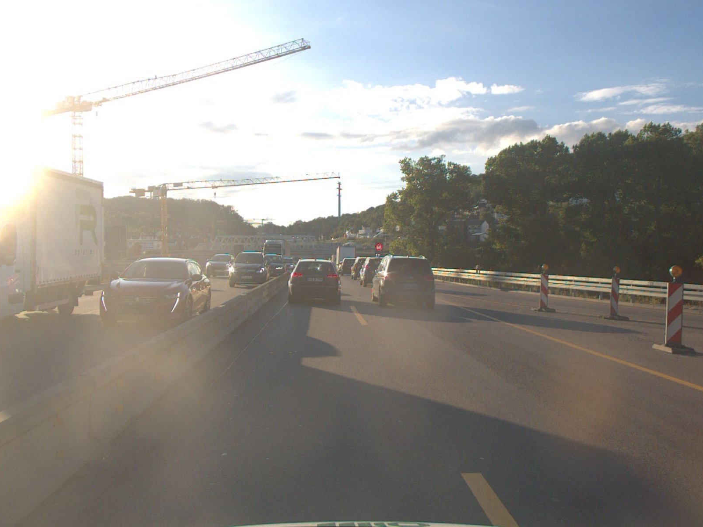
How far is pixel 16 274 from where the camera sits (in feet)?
46.4

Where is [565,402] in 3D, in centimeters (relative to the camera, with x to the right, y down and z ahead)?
(233, 145, 777)

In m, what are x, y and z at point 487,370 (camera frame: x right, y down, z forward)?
(1.91, 1.42, 9.97)

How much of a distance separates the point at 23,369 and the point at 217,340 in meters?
3.23

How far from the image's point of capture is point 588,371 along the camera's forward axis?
990 cm

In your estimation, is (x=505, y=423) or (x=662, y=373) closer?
(x=505, y=423)

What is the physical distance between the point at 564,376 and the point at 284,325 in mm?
7783

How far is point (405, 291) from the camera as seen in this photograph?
21.9 m

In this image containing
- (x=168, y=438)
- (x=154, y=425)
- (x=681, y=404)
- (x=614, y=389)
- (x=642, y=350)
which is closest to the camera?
(x=168, y=438)

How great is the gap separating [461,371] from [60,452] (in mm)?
6141

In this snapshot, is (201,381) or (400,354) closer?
(201,381)

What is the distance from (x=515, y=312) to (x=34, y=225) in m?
13.2

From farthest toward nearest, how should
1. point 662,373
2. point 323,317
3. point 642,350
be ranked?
point 323,317, point 642,350, point 662,373

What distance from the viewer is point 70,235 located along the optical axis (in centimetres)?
1657

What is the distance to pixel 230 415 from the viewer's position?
6.90 m

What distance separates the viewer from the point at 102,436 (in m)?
5.40

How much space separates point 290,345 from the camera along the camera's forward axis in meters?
12.2

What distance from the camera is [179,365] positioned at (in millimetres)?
8646

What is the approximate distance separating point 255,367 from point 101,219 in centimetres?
1109

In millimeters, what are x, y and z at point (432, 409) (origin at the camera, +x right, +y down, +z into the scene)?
(818, 1415, 7208)

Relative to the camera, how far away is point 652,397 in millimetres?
8052

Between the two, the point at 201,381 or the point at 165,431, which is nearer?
the point at 165,431

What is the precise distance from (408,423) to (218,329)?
6.09 m
